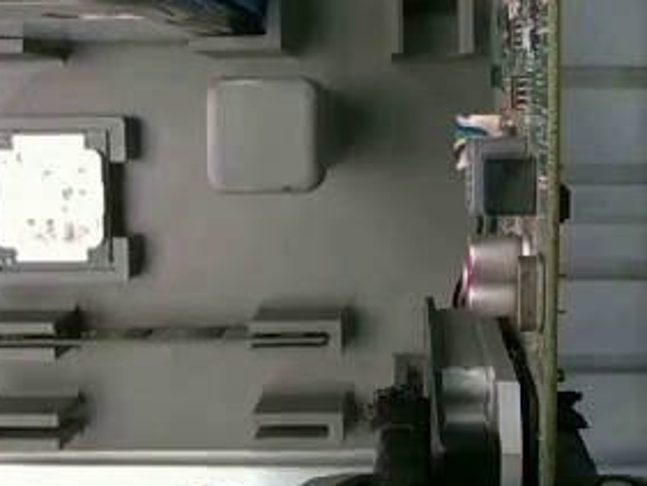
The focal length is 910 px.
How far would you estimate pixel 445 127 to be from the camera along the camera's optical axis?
1.186ft

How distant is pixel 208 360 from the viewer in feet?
1.262

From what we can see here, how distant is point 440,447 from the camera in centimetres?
12.2

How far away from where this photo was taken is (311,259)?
37.5 cm

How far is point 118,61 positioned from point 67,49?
0.80 inches

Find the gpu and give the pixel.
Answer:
(526, 125)

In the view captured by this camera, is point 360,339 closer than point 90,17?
No

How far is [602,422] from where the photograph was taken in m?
0.376

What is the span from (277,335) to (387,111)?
0.098m

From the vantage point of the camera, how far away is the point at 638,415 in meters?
0.373

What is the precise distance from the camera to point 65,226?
36.8cm

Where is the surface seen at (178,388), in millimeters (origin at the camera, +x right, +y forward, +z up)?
(-58, 388, -59)

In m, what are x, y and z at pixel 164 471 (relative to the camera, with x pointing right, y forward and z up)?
(-0.066, 0.401, -0.095)

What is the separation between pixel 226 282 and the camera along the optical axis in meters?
0.380

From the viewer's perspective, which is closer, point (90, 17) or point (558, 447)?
point (558, 447)

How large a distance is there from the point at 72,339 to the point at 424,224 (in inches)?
5.66

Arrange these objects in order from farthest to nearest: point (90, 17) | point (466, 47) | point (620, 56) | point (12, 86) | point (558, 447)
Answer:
1. point (12, 86)
2. point (620, 56)
3. point (466, 47)
4. point (90, 17)
5. point (558, 447)

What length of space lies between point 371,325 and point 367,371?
19 millimetres
